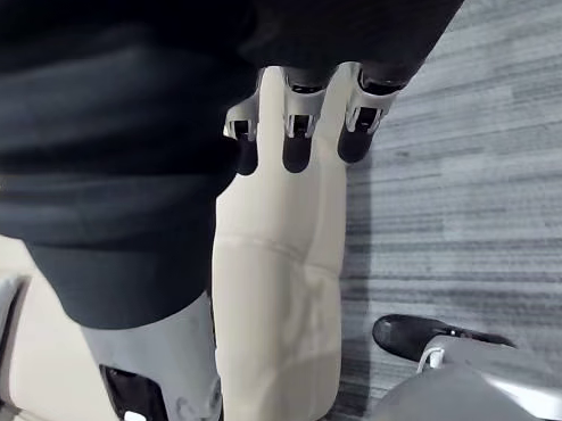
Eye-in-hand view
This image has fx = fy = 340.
Operator: Can you tell how far the spot at pixel (36, 143) is from the camera?
1: 25 mm
2: 13 mm
3: 48 mm
4: 94 mm
Robot: 3
Operator: The spot at pixel (113, 345) — depth?
1: 62 mm
2: 106 mm
Robot: 1
Operator: Is the spot at pixel (272, 360) at a shallower depth than the spot at pixel (133, 332)?
1: No
2: Yes
Robot: 1
Operator: Looking at this photo, what's the depth of the spot at pixel (407, 21)?
1: 146 mm
2: 18 mm
3: 36 mm
4: 73 mm
Robot: 4
Operator: How far is the spot at pixel (163, 382) from me, looking through this camera?
1: 158 mm
2: 103 mm
3: 44 mm
4: 67 mm
Robot: 4
Operator: What's the camera's distance to the spot at pixel (162, 298)?
1: 32 mm
2: 62 mm
3: 119 mm
Robot: 2
